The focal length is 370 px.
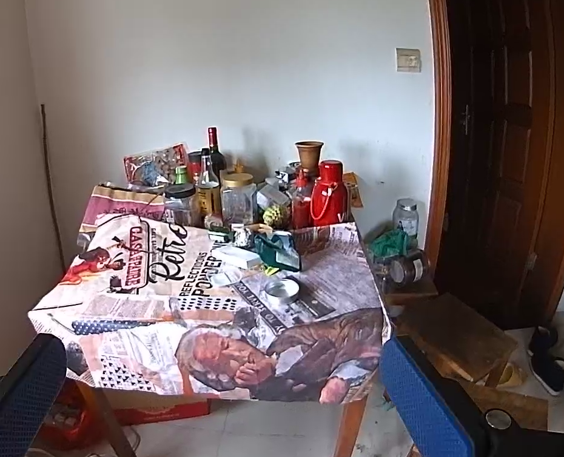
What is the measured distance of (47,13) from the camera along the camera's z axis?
41.68 inches

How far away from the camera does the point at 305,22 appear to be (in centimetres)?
111.9

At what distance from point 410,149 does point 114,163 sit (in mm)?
1111

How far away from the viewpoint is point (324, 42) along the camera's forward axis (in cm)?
114.7

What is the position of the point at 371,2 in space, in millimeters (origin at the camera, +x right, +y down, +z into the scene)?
(333, -759, 1079)

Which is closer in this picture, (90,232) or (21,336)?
(90,232)

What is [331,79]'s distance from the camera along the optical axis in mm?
1199

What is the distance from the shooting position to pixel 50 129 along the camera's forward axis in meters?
1.253

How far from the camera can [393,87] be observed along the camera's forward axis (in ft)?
3.933

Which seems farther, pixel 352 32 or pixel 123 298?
pixel 352 32

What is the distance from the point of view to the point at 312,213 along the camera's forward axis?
1.041m

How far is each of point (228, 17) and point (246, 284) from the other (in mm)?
899

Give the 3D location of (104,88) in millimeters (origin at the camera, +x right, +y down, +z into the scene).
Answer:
(-640, -529, 1201)

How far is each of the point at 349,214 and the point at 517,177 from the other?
1334mm

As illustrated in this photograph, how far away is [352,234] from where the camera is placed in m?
1.000

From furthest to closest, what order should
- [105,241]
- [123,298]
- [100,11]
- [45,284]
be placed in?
1. [45,284]
2. [100,11]
3. [105,241]
4. [123,298]

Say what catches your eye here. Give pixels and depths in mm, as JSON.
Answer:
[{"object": "crumpled green wrapper", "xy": [277, 250], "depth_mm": 845}, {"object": "red flask", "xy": [330, 192], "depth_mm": 985}, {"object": "round metal tin", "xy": [281, 289], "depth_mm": 784}, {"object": "white box", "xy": [239, 256], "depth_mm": 876}, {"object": "table", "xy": [134, 313], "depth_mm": 710}]

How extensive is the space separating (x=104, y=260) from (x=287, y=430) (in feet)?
2.872
